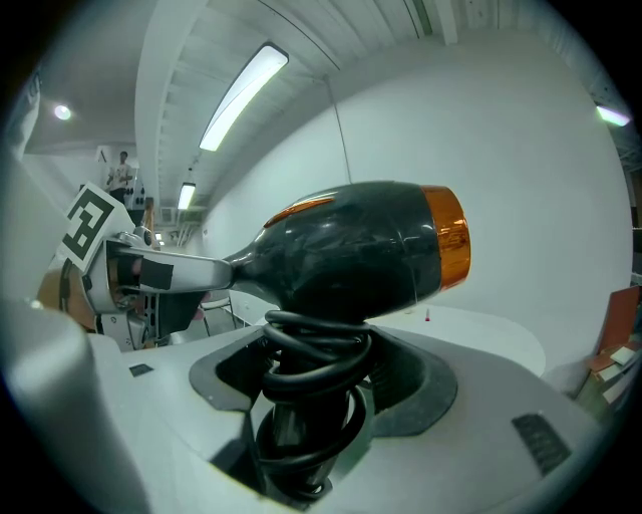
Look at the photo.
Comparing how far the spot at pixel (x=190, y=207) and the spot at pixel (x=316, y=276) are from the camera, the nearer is the spot at pixel (x=316, y=276).
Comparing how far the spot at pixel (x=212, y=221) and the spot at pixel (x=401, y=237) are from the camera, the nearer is the spot at pixel (x=401, y=237).
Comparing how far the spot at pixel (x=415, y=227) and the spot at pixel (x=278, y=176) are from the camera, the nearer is the spot at pixel (x=415, y=227).
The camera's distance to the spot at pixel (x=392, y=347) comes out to 2.9 inches.
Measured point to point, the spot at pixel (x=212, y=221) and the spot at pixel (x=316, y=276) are 140.1 inches apart.
